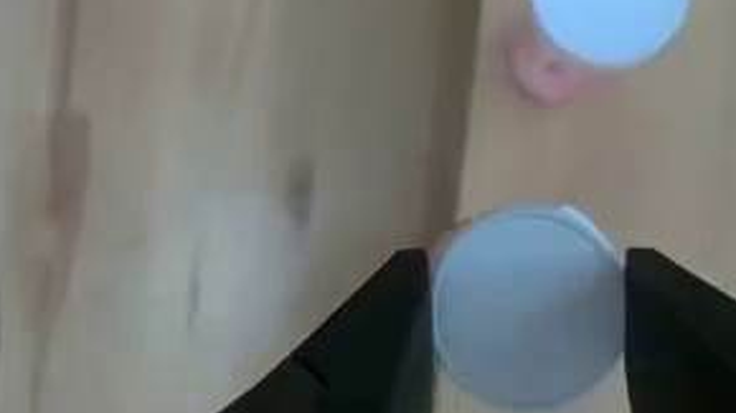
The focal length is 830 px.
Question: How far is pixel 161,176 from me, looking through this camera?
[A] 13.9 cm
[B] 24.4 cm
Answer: B

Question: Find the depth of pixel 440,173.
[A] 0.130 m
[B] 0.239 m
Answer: B

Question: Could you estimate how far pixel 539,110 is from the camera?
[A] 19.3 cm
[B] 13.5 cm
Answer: A

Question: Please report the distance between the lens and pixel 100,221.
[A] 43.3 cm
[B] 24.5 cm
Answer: B

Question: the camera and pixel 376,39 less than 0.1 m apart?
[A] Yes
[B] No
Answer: B

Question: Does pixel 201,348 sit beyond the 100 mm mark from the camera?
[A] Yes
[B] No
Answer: A

